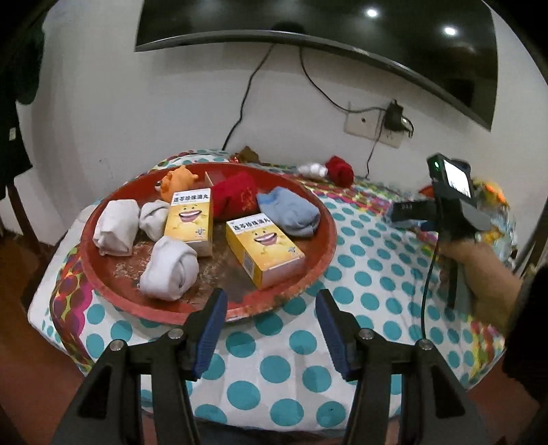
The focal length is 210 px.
Prompt: Which way, up or down in the image, would the small box at (269, 257) have to slide to end up at the plush toy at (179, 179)?
Response: up

Prompt: In the picture, is the small box at (269, 257) further left or further right than the tray at (113, 275)?
Response: right

Prompt: Getting the socket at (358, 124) to the small box at (269, 257) means moving it which way on screen, right or left?
Response: left

Prompt: For the small box at (269, 257) to reach the location of the blue sock at (295, 215), what distances along the camera's left/right, up/down and forward/back are needed?
Response: right 1.3 inches, then up 1.9 inches, then forward 2.5 inches

Prompt: In this image, would the socket be right or left of the plush toy?
Response: right

Prompt: Is the tray at (113, 275) at a larger or smaller distance from the camera than the socket? Say farther or closer.
Response: closer

